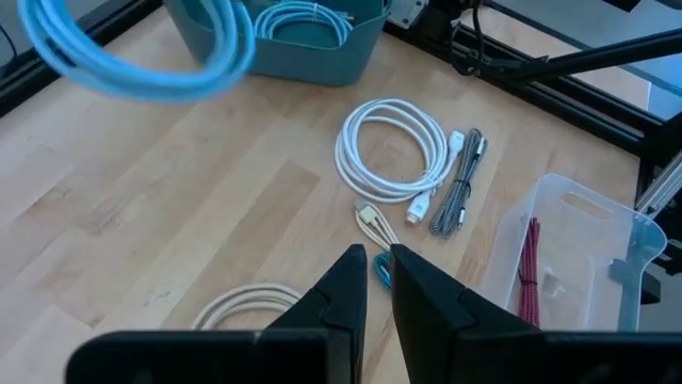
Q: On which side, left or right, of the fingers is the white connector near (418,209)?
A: right
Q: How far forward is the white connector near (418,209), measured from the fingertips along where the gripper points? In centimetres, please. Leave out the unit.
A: 27.4
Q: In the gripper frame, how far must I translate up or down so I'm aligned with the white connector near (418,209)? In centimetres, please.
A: 9.6 down
